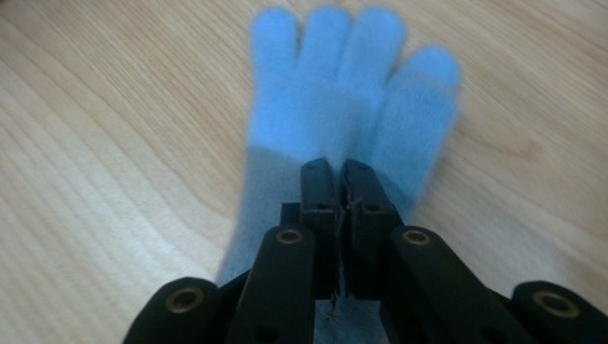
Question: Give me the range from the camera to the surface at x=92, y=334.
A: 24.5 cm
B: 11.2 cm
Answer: B

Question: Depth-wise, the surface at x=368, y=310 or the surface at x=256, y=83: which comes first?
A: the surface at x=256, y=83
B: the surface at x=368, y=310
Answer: B

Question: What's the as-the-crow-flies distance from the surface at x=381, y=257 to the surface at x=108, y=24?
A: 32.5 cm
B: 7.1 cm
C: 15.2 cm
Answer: C

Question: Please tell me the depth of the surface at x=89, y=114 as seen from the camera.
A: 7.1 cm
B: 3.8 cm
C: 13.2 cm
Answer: C

